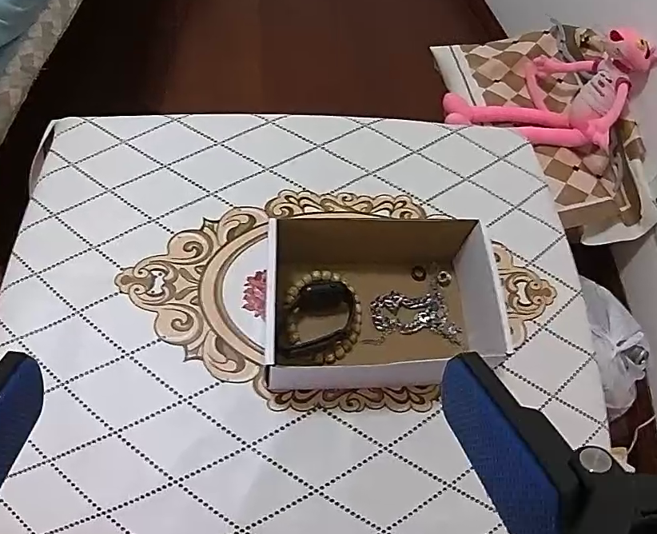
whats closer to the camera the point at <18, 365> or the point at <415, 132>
The point at <18, 365>
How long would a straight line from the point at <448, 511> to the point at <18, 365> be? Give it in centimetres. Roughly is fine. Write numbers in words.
Thirty-five centimetres
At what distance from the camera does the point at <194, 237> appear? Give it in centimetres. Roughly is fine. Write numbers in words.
Forty-four centimetres
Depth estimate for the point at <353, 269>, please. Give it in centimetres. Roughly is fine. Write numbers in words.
Forty-four centimetres
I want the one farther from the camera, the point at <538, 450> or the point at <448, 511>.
The point at <448, 511>
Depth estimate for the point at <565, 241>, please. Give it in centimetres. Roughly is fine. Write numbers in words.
Forty-nine centimetres
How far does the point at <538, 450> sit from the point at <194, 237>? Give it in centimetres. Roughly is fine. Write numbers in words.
Forty centimetres
